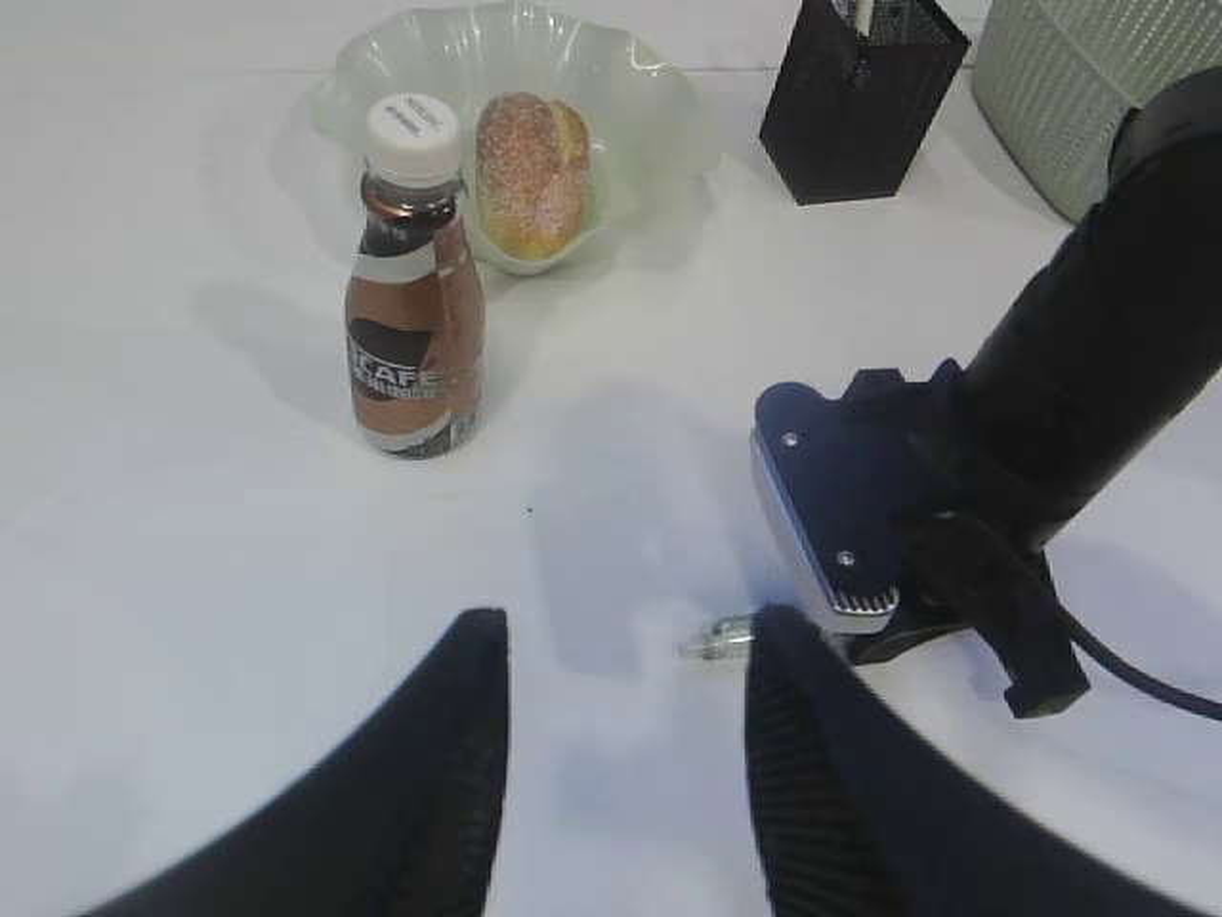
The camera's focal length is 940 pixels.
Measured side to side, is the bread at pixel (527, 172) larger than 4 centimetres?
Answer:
yes
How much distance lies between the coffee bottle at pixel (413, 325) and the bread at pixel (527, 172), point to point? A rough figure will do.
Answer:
approx 15 centimetres
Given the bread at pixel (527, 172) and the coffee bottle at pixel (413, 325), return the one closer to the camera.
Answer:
The coffee bottle is the nearer one.
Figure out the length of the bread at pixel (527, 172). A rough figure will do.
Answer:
I'd say 9 centimetres.
